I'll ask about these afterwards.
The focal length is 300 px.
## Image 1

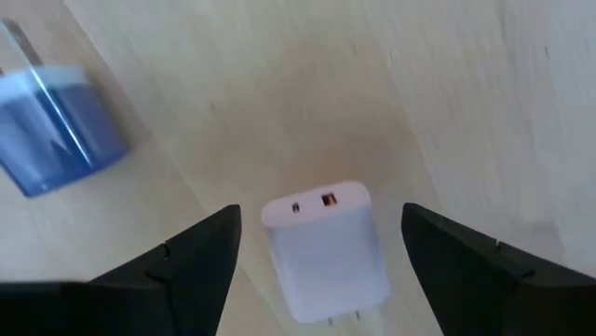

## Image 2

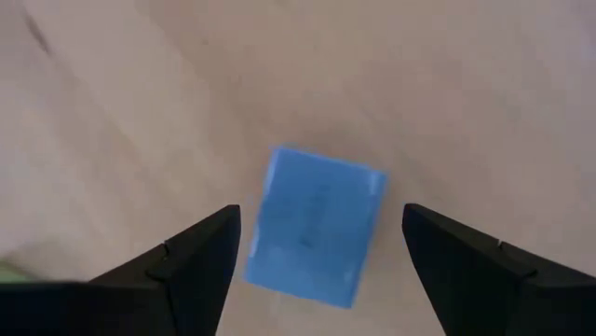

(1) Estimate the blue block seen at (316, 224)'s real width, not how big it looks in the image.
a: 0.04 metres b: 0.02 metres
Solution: a: 0.04 metres
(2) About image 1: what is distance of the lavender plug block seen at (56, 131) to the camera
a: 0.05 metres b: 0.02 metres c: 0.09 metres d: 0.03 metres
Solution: c: 0.09 metres
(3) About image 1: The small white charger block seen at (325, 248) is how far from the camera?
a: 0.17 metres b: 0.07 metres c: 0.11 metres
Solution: c: 0.11 metres
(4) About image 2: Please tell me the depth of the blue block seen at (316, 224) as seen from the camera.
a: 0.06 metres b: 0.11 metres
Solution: b: 0.11 metres
